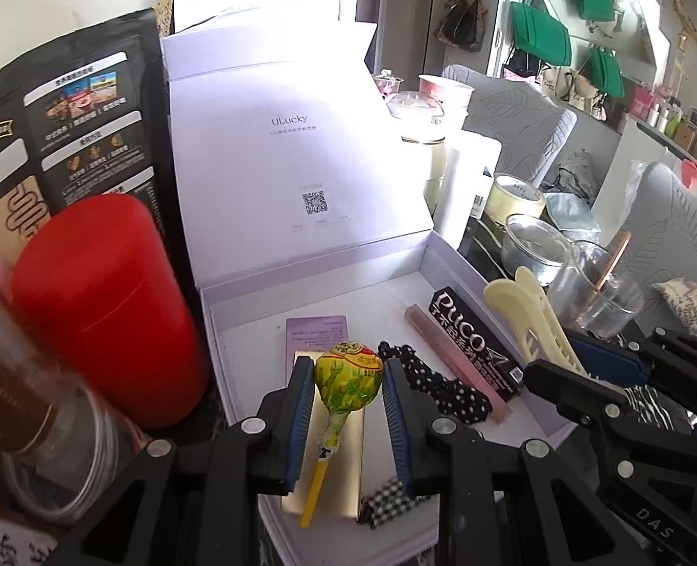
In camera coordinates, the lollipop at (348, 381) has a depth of 4.3 in.
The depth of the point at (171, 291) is 6.7 in.
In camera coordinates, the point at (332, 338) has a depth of 9.8 in.
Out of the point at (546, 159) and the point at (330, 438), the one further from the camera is the point at (546, 159).
